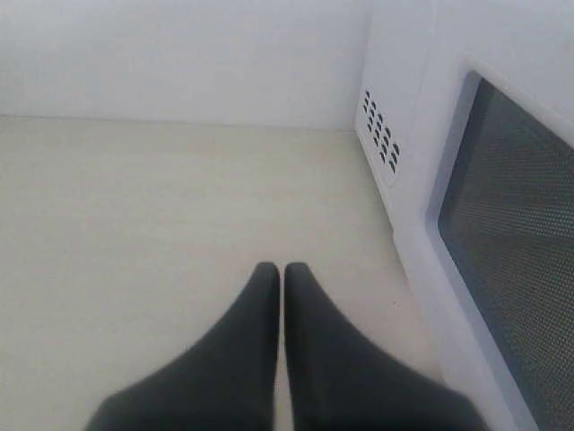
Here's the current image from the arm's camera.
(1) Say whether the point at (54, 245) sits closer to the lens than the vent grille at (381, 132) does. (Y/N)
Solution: Y
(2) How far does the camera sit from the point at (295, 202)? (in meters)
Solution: roughly 0.52 meters
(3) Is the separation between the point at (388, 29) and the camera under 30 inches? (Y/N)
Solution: Y
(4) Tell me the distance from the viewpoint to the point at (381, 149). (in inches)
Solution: roughly 21 inches
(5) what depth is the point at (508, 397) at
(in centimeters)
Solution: roughly 25 centimeters
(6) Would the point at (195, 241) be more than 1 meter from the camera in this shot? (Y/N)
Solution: N
